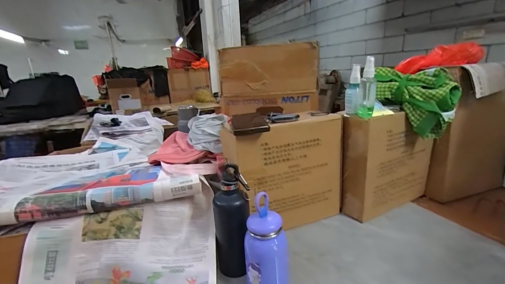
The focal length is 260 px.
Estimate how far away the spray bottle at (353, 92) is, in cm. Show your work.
Endpoints: (354, 63), (350, 114)
True span ~ 12.5 cm
Span in pixels = sqrt((354 - 350)**2 + (114 - 63)**2) = 51 px
Distance = focal length * true span / span in pixels = 260 * 12.5 / 51 = 63.7 cm
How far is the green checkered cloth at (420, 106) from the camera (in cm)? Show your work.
Endpoints: (376, 95), (461, 95)
True span ~ 21.3 cm
Span in pixels = 461 - 376 = 85 px
Distance = focal length * true span / span in pixels = 260 * 21.3 / 85 = 65.2 cm
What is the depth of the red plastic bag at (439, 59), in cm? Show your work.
Endpoints: (394, 67), (484, 51)
True span ~ 26.2 cm
Span in pixels = sqrt((484 - 394)**2 + (67 - 51)**2) = 91 px
Distance = focal length * true span / span in pixels = 260 * 26.2 / 91 = 74.9 cm
